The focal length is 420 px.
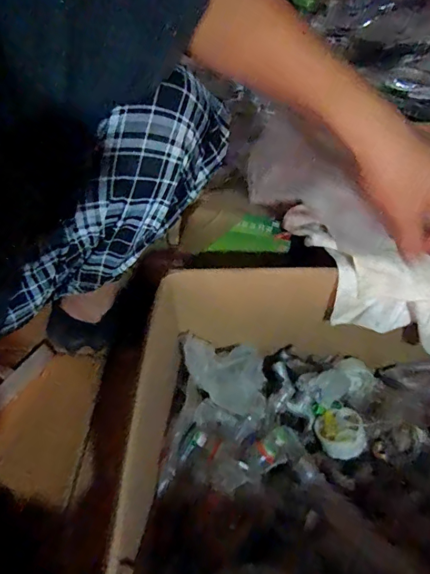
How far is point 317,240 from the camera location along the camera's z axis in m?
0.488

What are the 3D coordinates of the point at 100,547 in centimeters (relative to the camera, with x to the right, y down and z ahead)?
(-15.0, 33.8, 58.1)

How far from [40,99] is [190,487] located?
426 mm

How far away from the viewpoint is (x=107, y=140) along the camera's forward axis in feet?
1.158

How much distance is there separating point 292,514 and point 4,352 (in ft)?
1.581

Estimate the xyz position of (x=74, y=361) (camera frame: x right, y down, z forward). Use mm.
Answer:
(-226, 118, 688)

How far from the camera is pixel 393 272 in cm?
44.0

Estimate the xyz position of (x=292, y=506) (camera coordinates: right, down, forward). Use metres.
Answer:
(0.085, 0.238, 0.480)

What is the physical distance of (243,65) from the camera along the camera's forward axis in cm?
32.6

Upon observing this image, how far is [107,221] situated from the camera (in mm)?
395

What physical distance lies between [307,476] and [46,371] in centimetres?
42.8

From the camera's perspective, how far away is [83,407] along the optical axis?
67.0 cm

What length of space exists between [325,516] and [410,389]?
21.1 centimetres

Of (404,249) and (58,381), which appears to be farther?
(58,381)

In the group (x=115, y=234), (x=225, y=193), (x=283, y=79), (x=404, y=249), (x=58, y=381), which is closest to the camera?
(x=283, y=79)

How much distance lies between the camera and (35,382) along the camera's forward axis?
2.207ft

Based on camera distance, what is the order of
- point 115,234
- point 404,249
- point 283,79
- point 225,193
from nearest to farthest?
1. point 283,79
2. point 404,249
3. point 115,234
4. point 225,193

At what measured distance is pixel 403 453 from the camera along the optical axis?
1.731 feet

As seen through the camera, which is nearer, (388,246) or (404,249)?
(404,249)

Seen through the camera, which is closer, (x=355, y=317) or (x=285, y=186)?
(x=285, y=186)

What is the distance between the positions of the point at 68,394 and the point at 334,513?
418 mm

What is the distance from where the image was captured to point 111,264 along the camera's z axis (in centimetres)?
45.0

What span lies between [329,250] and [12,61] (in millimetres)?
357
